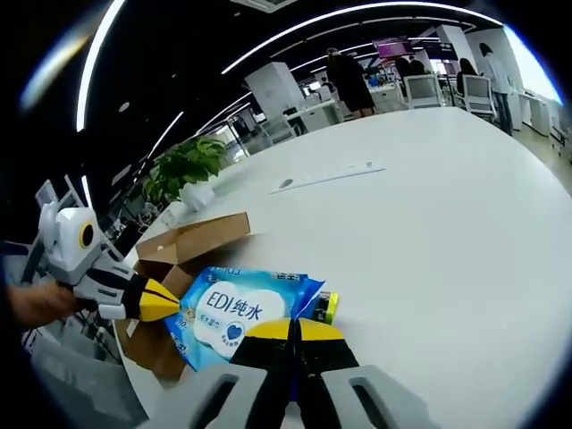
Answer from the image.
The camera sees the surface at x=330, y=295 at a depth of 0.192 metres.
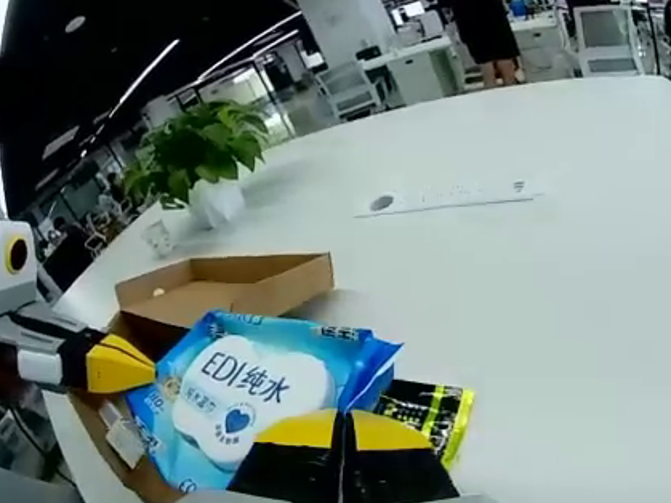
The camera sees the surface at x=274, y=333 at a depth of 0.185 metres.
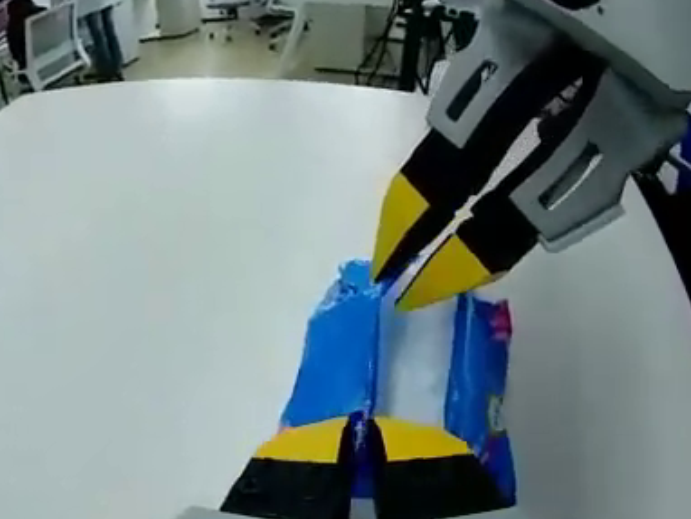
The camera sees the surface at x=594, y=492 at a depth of 0.142 metres.
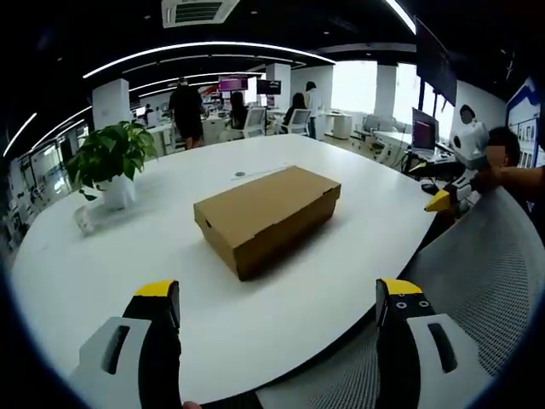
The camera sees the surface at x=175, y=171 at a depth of 0.723 metres.
